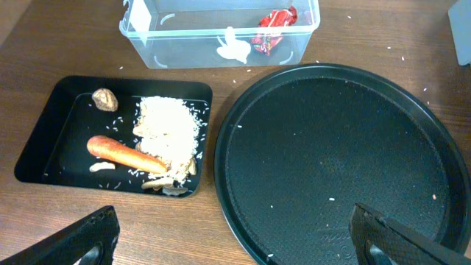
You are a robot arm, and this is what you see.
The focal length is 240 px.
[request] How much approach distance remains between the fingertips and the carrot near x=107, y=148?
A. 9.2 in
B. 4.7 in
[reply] A. 9.2 in
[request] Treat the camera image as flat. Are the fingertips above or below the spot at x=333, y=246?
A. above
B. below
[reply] A. above
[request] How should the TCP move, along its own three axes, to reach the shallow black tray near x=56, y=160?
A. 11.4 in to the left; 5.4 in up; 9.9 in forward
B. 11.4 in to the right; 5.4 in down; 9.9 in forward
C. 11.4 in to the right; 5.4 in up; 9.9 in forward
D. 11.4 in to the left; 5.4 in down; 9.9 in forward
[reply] D. 11.4 in to the left; 5.4 in down; 9.9 in forward
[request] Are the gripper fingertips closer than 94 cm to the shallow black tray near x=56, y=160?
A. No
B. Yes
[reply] B. Yes
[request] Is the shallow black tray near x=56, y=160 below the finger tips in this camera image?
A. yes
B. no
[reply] B. no
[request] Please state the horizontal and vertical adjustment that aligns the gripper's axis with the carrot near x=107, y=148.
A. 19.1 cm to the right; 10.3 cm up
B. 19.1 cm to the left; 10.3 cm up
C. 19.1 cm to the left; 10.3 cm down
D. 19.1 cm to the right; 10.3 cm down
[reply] C. 19.1 cm to the left; 10.3 cm down
